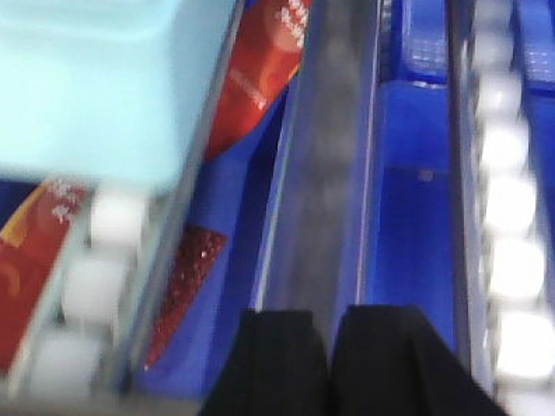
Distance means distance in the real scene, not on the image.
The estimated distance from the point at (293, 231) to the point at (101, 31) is 10.8 cm.
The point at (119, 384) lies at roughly 26.9 cm from the camera.
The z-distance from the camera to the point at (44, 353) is 27.2 cm.
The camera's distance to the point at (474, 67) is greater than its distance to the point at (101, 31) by 14.6 cm.
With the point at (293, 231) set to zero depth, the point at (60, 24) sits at -5.9 cm.
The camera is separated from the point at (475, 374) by 27.7 cm.
